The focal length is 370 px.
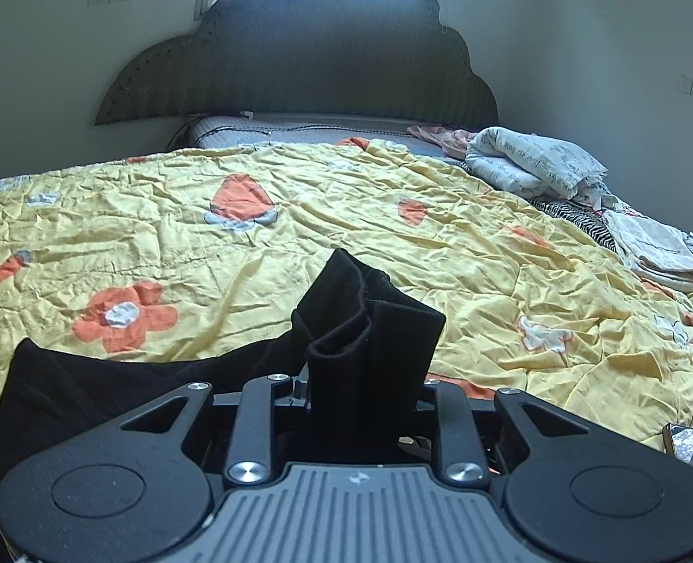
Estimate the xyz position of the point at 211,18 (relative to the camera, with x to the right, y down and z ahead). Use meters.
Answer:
(-0.551, -1.054, 1.142)

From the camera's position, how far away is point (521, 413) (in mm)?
81

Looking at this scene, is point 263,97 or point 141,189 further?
point 263,97

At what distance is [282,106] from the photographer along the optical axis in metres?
1.425

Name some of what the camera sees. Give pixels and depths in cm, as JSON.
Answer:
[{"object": "dark scalloped headboard", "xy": [312, 56], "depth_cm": 135.8}, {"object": "rolled white blanket", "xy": [535, 164], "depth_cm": 83.4}]

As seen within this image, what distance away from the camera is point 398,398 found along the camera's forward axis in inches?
3.79

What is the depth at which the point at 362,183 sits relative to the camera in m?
0.632

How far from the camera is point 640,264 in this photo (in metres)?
0.573

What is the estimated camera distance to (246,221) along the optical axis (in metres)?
0.455

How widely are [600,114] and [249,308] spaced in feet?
6.021

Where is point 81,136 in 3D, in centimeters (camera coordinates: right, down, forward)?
(-111.1, -60.0, 117.3)

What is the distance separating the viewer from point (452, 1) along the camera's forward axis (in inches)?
57.79

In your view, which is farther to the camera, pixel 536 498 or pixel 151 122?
pixel 151 122

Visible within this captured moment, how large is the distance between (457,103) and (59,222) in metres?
1.838

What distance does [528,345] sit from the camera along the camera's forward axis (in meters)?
0.321

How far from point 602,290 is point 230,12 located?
5.097 ft

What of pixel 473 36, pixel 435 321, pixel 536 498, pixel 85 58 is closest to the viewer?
pixel 536 498

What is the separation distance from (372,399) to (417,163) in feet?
2.462
